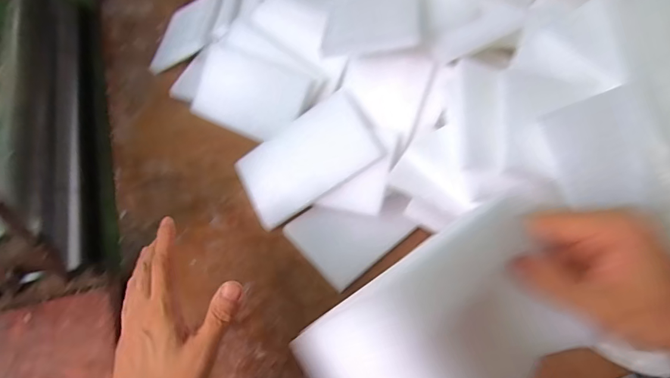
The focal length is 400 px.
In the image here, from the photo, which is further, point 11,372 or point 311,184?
point 311,184

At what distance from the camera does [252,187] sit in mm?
530

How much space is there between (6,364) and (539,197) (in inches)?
20.98

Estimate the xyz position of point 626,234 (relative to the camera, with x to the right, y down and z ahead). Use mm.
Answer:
(176, 28, 252)

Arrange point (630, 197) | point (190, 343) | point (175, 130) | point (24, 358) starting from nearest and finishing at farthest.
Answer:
point (190, 343), point (630, 197), point (24, 358), point (175, 130)

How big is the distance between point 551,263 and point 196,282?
371mm

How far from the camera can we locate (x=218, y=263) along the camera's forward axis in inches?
19.42

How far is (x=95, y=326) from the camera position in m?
0.413

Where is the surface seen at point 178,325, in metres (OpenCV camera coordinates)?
(-0.122, 0.106, 0.305)

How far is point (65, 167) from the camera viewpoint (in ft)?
1.843

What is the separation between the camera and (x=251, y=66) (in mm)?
617

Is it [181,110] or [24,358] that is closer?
[24,358]

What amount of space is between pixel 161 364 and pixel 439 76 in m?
0.424

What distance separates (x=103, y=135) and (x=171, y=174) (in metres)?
0.159

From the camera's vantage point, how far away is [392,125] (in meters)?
0.517

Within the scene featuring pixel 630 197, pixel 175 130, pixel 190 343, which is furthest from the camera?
pixel 175 130

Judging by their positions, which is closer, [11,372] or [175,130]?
[11,372]

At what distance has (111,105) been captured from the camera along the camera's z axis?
64.9 cm

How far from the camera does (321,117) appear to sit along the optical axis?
21.32 inches

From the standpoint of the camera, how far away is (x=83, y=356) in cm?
39.3

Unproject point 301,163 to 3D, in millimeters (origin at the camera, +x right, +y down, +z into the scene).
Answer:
(-46, -34, 533)

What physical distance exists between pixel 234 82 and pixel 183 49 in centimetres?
13.6

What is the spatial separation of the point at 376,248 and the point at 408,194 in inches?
3.32
